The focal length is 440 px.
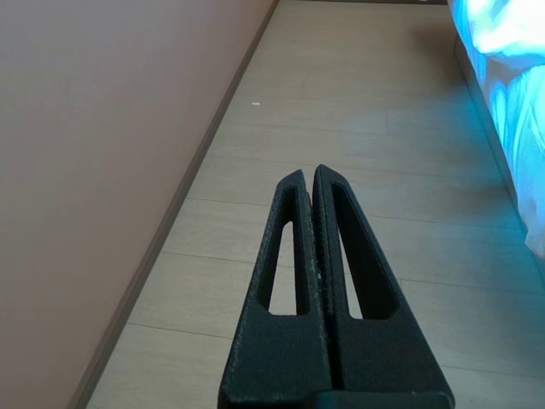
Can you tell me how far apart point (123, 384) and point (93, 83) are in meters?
0.531

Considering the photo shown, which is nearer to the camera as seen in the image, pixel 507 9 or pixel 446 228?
pixel 507 9

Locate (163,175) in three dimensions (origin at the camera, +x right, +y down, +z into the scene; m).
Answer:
(-0.244, -0.066, 0.970)

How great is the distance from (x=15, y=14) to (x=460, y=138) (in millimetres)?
1182

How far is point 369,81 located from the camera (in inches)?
60.79

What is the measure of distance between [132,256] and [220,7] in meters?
0.766

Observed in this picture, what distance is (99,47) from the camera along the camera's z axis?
65.0cm

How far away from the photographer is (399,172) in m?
1.195

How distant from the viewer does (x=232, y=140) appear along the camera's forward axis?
4.282 feet

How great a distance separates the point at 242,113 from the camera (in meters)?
1.409

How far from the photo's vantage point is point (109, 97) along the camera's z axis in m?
0.701

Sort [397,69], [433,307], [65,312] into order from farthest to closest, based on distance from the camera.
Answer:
1. [397,69]
2. [433,307]
3. [65,312]

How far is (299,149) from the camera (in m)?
1.270

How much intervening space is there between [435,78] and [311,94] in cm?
46.2

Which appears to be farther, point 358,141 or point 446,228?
point 358,141

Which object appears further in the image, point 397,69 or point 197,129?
point 397,69

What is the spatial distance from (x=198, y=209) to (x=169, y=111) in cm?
26.6

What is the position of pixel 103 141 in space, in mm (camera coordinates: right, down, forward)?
(-273, -103, 699)

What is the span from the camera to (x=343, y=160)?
1.238m

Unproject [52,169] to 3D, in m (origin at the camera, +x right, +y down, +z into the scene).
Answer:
(-0.293, -0.046, 0.574)

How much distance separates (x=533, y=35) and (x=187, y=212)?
80.7cm

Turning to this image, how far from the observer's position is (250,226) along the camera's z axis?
1.063 meters

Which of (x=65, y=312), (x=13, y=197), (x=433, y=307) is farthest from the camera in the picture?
(x=433, y=307)
